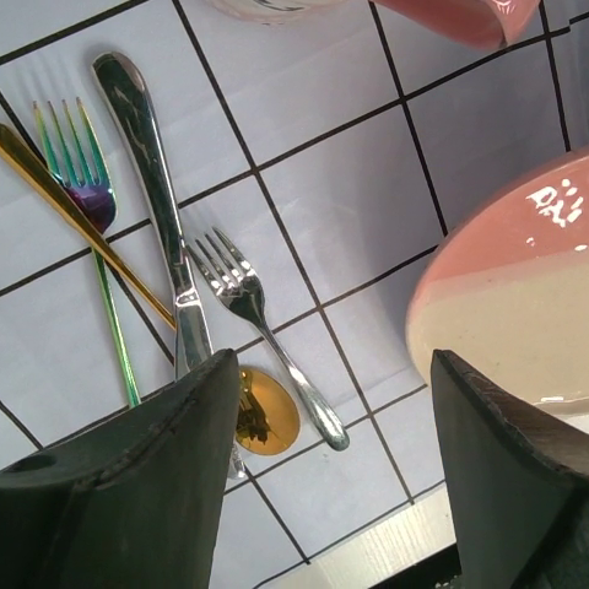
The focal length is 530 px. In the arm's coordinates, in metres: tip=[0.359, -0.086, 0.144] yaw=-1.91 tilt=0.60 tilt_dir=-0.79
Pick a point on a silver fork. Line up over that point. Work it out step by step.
Silver fork: pixel (234, 281)
Going straight down, the gripper lands at: (262, 244)
Gap right in the picture ≈ -0.016 m
Gap up in the picture ≈ -0.018 m
Picture right, in the arm's axes = (cos(yaw), sin(yaw)) = (cos(-1.91), sin(-1.91)) = (-0.333, -0.943)
Picture up, in the arm's axes = (-sin(yaw), cos(yaw)) = (0.943, -0.333)
Move = gap right × picture right + gap up × picture up = -0.016 × (-0.333, -0.943) + (-0.018) × (0.943, -0.333) = (-0.012, 0.021) m
New position = tip + move = (0.359, -0.086) + (-0.012, 0.021) = (0.347, -0.065) m
Distance to move = √((-0.012)² + 0.021²) = 0.024 m
Already lined up (within 0.02 m)? 0.024 ≥ 0.02, so no
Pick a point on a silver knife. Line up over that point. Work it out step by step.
Silver knife: pixel (122, 85)
Going straight down, the gripper lands at: (262, 244)
Gap right in the picture ≈ -0.058 m
Gap up in the picture ≈ 0.076 m
Picture right, in the arm's axes = (cos(yaw), sin(yaw)) = (cos(-1.91), sin(-1.91)) = (-0.333, -0.943)
Picture up, in the arm's axes = (-sin(yaw), cos(yaw)) = (0.943, -0.333)
Move = gap right × picture right + gap up × picture up = -0.058 × (-0.333, -0.943) + 0.076 × (0.943, -0.333) = (0.091, 0.029) m
New position = tip + move = (0.359, -0.086) + (0.091, 0.029) = (0.450, -0.057) m
Distance to move = √(0.091² + 0.029²) = 0.096 m
Already lined up (within 0.02 m)? 0.096 ≥ 0.02, so no
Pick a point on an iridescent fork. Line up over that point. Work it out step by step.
Iridescent fork: pixel (82, 178)
Going straight down, the gripper lands at: (262, 244)
Gap right in the picture ≈ -0.079 m
Gap up in the picture ≈ 0.038 m
Picture right, in the arm's axes = (cos(yaw), sin(yaw)) = (cos(-1.91), sin(-1.91)) = (-0.333, -0.943)
Picture up, in the arm's axes = (-sin(yaw), cos(yaw)) = (0.943, -0.333)
Move = gap right × picture right + gap up × picture up = -0.079 × (-0.333, -0.943) + 0.038 × (0.943, -0.333) = (0.062, 0.062) m
New position = tip + move = (0.359, -0.086) + (0.062, 0.062) = (0.421, -0.024) m
Distance to move = √(0.062² + 0.062²) = 0.088 m
Already lined up (within 0.02 m)? 0.088 ≥ 0.02, so no
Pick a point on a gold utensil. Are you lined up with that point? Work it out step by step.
Gold utensil: pixel (266, 417)
Going straight down, the gripper lands at: (262, 244)
Gap right in the picture ≈ -0.005 m
Gap up in the picture ≈ -0.094 m
Picture right, in the arm's axes = (cos(yaw), sin(yaw)) = (cos(-1.91), sin(-1.91)) = (-0.333, -0.943)
Picture up, in the arm's axes = (-sin(yaw), cos(yaw)) = (0.943, -0.333)
Move = gap right × picture right + gap up × picture up = -0.005 × (-0.333, -0.943) + (-0.094) × (0.943, -0.333) = (-0.087, 0.036) m
New position = tip + move = (0.359, -0.086) + (-0.087, 0.036) = (0.272, -0.050) m
Distance to move = √((-0.087)² + 0.036²) = 0.094 m
Lined up (within 0.02 m)? 0.094 ≥ 0.02, so no
